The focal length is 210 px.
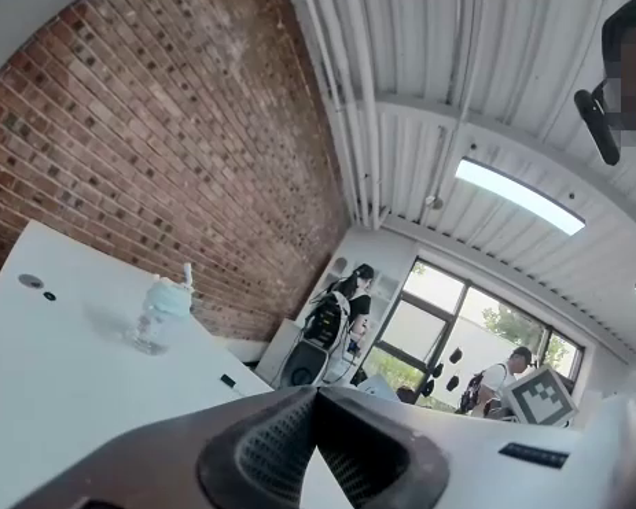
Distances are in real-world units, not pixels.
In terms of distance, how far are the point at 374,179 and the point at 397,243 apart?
1.301 m

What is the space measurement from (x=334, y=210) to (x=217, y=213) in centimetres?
173.0

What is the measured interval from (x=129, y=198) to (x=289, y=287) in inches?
75.86

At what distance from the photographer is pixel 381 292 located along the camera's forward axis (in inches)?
109.64

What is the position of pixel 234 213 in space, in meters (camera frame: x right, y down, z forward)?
(-0.583, -0.299, 1.405)

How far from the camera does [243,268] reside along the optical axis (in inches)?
66.50

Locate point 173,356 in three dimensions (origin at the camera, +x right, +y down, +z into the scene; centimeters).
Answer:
(-32.9, 22.0, 37.5)

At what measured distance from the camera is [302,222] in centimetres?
222.1

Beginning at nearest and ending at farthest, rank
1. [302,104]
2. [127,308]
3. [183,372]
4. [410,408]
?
[410,408] → [183,372] → [127,308] → [302,104]

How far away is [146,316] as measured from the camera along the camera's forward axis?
1.082ft

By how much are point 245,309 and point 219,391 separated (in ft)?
5.415

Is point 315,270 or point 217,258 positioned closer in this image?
point 217,258

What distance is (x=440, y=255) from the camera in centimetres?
302.3

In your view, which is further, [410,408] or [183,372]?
[183,372]

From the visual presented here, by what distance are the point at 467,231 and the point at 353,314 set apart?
2.232 metres

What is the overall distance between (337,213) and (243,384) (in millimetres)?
2647

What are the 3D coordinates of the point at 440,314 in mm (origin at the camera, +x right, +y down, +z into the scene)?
(1973, 922, 2958)

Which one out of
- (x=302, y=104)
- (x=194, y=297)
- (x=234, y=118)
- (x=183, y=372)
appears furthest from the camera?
(x=302, y=104)

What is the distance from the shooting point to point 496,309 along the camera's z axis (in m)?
2.789

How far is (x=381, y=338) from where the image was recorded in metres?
3.073

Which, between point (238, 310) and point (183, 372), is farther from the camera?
point (238, 310)

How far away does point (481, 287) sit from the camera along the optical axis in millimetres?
2962

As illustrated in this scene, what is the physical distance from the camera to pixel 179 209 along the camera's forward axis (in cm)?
104.4
